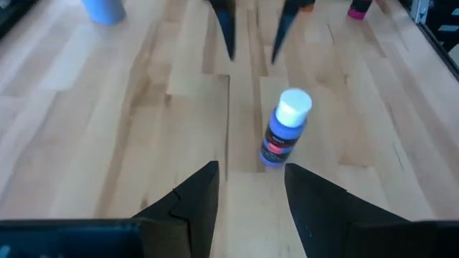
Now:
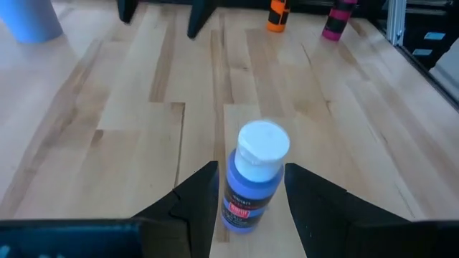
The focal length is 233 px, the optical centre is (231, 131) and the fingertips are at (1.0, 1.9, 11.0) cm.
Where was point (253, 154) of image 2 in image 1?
[289, 108]
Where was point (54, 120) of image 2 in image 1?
[135, 86]
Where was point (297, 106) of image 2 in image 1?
[318, 79]
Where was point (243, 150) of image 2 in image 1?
[282, 105]
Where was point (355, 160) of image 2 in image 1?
[363, 124]
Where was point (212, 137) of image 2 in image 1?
[252, 103]
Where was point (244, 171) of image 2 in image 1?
[281, 119]
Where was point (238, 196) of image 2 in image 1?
[275, 136]
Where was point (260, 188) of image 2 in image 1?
[291, 131]
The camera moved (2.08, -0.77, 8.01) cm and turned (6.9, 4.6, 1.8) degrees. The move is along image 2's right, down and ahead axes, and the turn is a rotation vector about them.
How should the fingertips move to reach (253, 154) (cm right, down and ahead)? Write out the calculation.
In image 1: (289, 108)
Lens distortion: small
With the camera's turn undone = (289, 108) rotated by (-6.9, -4.6, -1.8) degrees = (269, 135)
Disparity in y = 135 - 154 = -19 px
Pixels from centre = 135 - 131 = 4 px
Depth = (focal length * move down - pixels from centre * move ahead) / disparity = (233 * (-0.77) - 4 * 8.01) / (-19) = (-179.41 - 32.04) / (-19) = -211.45 / (-19) = 11.1 cm
Right of the camera = (x - centre x) * depth / focal length = (253 - 231) * 11.1 / 233 = 1.0 cm
Down from the camera = (y - centre y) * depth / focal length = (154 - 131) * 11.1 / 233 = 1.1 cm
Offset = (right, down, depth) - fingertips = (1.0, 1.1, 11.1) - (1.0, 1.9, 11.0) = (0.0, -0.8, 0.1) cm
If I closed now, would that point be between the fingertips? yes
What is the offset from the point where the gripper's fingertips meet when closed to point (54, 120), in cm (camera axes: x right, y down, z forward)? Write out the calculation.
In image 1: (135, 86)
Lens distortion: small
With the camera's turn undone = (135, 86) rotated by (-6.9, -4.6, -1.8) degrees = (113, 117)
Disparity in x = 113 - 54 = 59 px
Pixels from centre = 113 - 231 = -118 px
Depth = (focal length * move right - pixels from centre * move ahead) / disparity = (233 * 2.08 - (-118) * 8.01) / 59 = (484.64 - (-945.18)) / 59 = 1429.82 / 59 = 24.2 cm
Right of the camera: about -18.7 cm
Down from the camera: about -1.2 cm
Offset = (right, down, depth) - fingertips = (-18.7, -1.2, 24.2) - (1.0, 1.9, 11.0) = (-19.7, -3.1, 13.2) cm
If I closed now, would that point be between the fingertips? no
